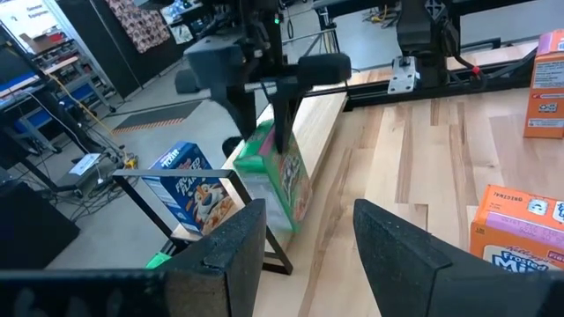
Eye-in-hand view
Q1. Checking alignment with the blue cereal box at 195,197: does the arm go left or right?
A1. left

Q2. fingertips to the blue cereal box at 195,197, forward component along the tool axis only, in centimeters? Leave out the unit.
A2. 24.9

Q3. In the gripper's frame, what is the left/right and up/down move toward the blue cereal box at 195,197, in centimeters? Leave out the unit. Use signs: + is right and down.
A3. [-13.2, 12.3]

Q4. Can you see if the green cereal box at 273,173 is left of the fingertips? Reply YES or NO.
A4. YES

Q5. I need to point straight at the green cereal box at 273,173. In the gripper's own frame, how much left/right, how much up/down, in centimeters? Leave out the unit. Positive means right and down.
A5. [-2.2, 6.0]

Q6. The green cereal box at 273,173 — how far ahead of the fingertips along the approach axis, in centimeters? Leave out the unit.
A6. 18.3

